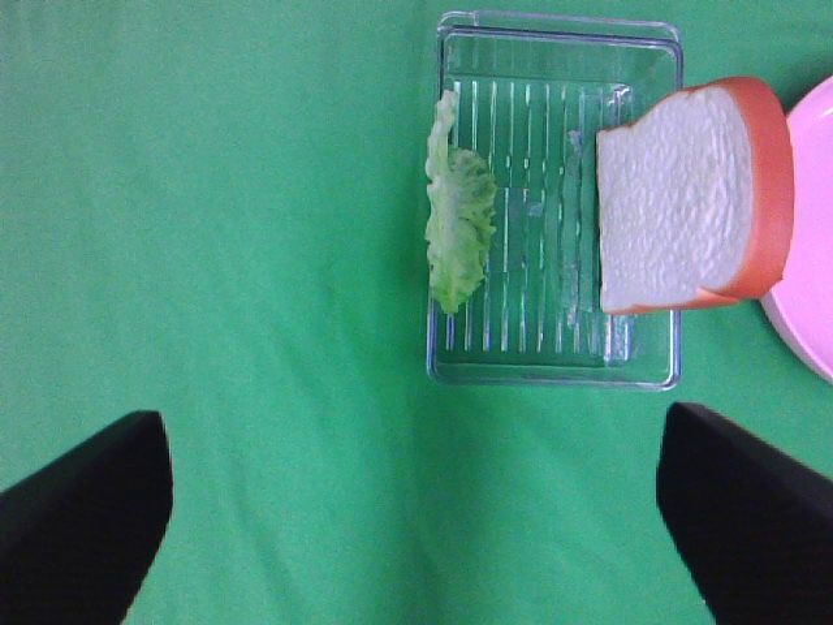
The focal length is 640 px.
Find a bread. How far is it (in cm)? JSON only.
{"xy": [695, 179], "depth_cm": 29.1}
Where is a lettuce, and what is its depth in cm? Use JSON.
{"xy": [461, 189], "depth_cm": 38.2}
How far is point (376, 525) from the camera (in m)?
0.372
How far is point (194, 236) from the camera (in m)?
0.371
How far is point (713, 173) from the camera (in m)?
0.279
